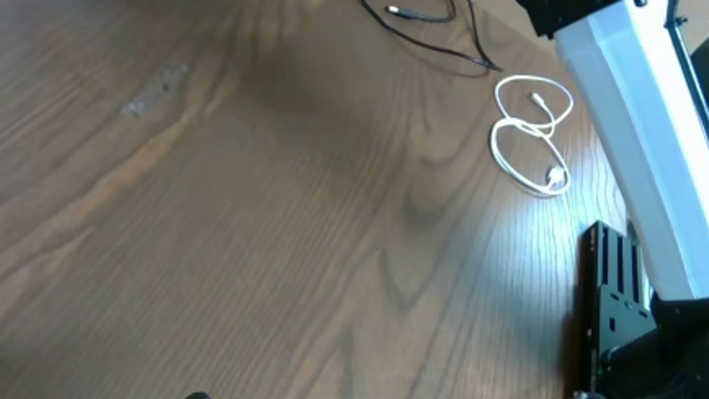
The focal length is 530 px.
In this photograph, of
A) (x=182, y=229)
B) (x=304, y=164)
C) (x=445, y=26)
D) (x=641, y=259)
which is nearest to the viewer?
(x=182, y=229)

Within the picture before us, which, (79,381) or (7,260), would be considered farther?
(7,260)

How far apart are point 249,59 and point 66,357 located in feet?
1.043

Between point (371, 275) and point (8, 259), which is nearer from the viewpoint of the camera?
point (8, 259)

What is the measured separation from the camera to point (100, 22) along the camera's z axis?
1.556 feet

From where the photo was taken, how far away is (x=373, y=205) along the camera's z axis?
1.545ft

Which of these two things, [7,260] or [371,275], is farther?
[371,275]

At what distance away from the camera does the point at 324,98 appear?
53.3cm

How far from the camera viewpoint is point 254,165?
1.455ft

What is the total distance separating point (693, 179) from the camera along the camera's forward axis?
0.310 meters

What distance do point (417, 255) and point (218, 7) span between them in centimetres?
32.0

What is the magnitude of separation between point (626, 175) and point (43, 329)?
36.3cm

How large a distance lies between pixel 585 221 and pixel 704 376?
0.269 meters

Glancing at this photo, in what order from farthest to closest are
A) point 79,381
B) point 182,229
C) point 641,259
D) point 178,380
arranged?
point 641,259
point 182,229
point 178,380
point 79,381

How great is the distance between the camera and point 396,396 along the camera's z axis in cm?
36.5

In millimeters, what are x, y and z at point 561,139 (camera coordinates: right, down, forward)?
(270, -78, 678)

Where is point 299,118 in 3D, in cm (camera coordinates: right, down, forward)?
(-4.9, -7.4, 50.0)

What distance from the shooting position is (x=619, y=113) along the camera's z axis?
31.7 cm

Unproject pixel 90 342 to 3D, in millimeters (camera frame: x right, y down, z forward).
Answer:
(-151, 83, 312)

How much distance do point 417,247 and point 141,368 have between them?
238 millimetres

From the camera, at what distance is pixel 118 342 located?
1.043 feet

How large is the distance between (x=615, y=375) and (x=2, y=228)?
0.448 metres

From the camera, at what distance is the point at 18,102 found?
395 mm
